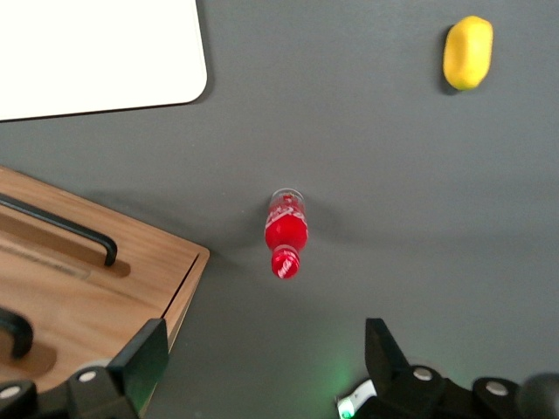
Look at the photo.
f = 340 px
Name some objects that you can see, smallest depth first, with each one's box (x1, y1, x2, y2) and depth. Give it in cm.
- wooden drawer box: [0, 167, 209, 391], 32.1 cm
- red soda bottle: [265, 189, 308, 279], 37.8 cm
- yellow plastic object: [443, 16, 493, 91], 39.4 cm
- white board: [0, 0, 207, 120], 43.2 cm

